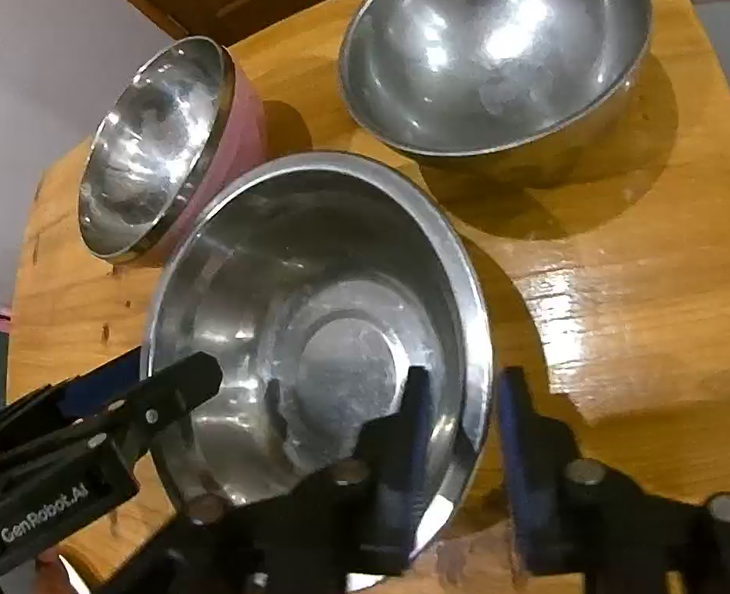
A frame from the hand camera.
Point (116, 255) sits 19.5 cm from the camera.
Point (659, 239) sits 14.1 cm from the camera.
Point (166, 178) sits 24.3 cm from the camera.
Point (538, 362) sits 15.6 cm from the camera.
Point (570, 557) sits 6.4 cm from the camera.
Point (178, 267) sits 19.0 cm from the camera.
